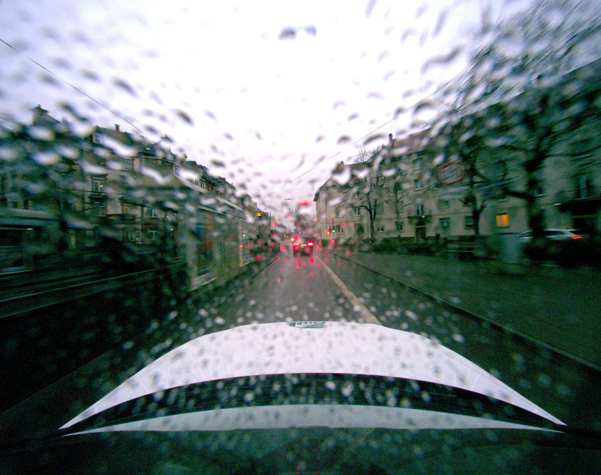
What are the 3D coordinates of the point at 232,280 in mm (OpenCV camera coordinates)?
(-2465, 1509, 7728)

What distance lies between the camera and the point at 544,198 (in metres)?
23.2

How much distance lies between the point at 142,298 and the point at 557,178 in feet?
112

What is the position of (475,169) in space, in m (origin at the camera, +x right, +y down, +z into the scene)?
(4.12, -1.59, 5.43)

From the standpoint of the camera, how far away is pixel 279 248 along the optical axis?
24.3m

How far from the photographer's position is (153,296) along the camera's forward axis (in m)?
3.62

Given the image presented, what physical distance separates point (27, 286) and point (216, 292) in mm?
8175

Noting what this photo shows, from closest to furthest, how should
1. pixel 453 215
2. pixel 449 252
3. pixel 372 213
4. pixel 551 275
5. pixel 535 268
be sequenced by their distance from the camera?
pixel 551 275 < pixel 535 268 < pixel 449 252 < pixel 453 215 < pixel 372 213

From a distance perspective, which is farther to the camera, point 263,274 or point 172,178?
point 263,274

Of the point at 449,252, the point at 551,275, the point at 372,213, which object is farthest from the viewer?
the point at 372,213

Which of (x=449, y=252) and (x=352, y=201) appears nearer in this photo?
(x=449, y=252)

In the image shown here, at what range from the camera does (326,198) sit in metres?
40.8

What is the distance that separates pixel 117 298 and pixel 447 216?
35646 millimetres

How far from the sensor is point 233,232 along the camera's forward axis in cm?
805

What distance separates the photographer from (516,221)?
2522cm

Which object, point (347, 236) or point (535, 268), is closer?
point (535, 268)

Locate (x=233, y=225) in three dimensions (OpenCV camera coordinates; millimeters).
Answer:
(-2562, -373, 8139)

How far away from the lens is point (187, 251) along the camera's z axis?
15.0 ft

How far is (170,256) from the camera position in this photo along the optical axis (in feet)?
15.6

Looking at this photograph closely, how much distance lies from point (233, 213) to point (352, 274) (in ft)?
16.8

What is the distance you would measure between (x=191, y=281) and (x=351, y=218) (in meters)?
36.1

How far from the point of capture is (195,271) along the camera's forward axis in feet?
16.0

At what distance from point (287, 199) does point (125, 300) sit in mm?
39316
